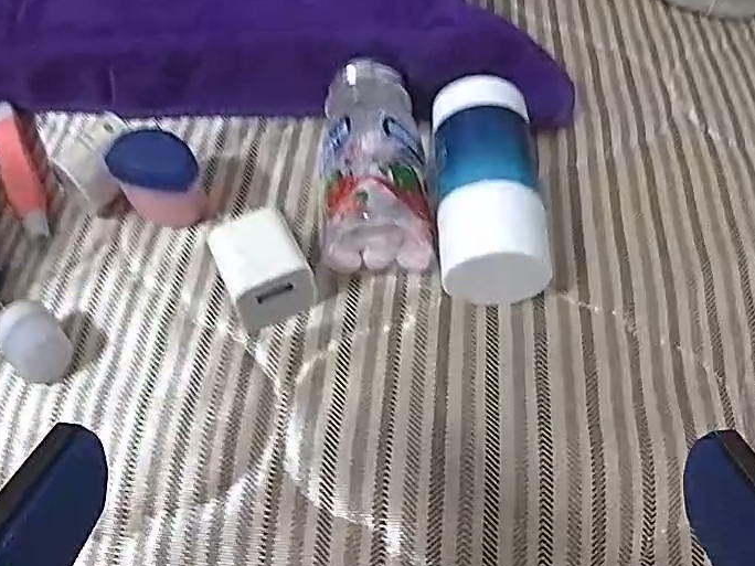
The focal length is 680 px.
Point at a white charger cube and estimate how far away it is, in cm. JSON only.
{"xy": [263, 276], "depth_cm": 20.6}
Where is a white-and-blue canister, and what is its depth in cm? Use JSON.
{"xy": [487, 187], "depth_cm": 21.4}
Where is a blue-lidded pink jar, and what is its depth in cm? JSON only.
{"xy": [156, 174], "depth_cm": 22.4}
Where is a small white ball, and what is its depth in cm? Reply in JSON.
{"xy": [33, 335], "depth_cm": 20.0}
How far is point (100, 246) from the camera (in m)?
0.244
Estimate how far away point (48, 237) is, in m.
0.244
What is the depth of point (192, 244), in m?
0.244
